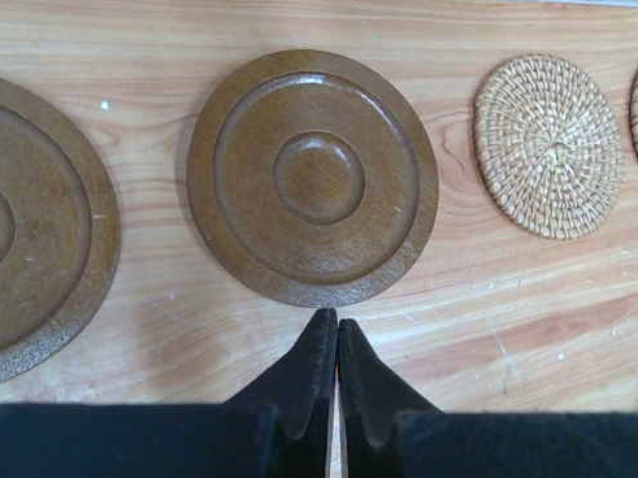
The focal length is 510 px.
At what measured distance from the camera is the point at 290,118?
0.214 m

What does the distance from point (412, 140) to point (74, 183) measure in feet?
0.454

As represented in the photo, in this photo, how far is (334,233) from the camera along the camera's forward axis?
215 mm

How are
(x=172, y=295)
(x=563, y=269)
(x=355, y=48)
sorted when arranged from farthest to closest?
(x=563, y=269) > (x=355, y=48) > (x=172, y=295)

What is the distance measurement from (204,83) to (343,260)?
9.3 cm

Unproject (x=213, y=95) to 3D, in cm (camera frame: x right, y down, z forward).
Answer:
(-4.2, -5.7, 20.5)

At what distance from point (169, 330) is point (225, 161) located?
70mm

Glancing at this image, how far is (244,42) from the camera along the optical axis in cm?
22.1

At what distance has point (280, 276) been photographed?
0.205 metres

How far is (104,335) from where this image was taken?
7.48 inches

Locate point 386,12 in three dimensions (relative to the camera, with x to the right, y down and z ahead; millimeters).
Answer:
(32, -108, 245)

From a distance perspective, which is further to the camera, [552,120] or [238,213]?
[552,120]

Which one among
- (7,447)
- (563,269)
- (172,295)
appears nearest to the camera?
(7,447)

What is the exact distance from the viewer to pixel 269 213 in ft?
0.681

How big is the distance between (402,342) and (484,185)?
0.295ft

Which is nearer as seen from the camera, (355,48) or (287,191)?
(287,191)

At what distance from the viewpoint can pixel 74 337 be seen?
18.2 cm

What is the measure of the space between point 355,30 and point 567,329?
0.604ft

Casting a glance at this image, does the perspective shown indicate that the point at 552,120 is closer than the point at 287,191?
No

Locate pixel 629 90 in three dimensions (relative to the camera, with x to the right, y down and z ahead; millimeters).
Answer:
(182, -87, 293)

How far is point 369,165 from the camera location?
223 mm

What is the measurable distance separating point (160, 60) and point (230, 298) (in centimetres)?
10.0

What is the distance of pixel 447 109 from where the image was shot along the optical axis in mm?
250
